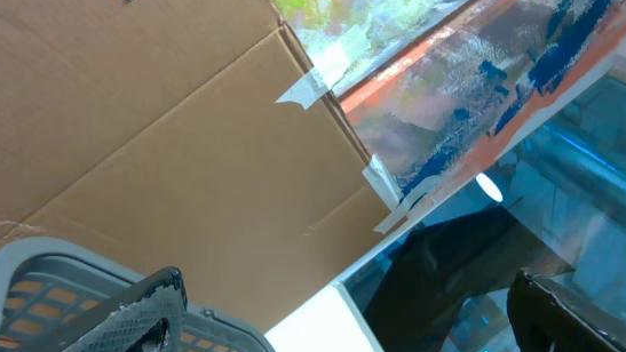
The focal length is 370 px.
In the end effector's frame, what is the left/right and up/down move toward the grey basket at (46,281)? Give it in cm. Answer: The in-plane displacement from the gripper axis to the grey basket at (46,281) amounts to 29.2 cm left and 19.5 cm down.
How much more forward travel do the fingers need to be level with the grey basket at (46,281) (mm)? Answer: That'd be 198 mm.
